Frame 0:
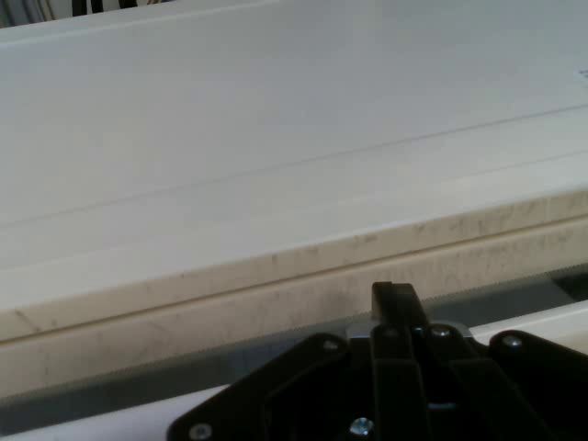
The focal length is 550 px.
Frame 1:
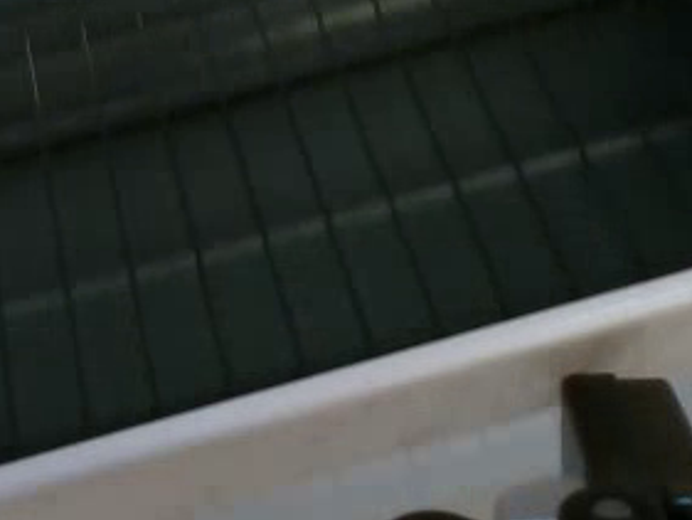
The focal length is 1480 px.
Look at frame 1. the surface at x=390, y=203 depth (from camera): 47.7 cm
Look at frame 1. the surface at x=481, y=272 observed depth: 45.4 cm
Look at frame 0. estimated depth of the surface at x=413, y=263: 24.8 cm
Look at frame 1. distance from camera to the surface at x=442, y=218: 47.1 cm
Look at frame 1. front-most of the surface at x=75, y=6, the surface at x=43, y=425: the surface at x=43, y=425
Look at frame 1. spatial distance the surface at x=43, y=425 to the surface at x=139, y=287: 5.6 cm
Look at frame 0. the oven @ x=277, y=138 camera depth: 29.7 cm
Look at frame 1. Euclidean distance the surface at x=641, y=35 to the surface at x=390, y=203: 11.0 cm
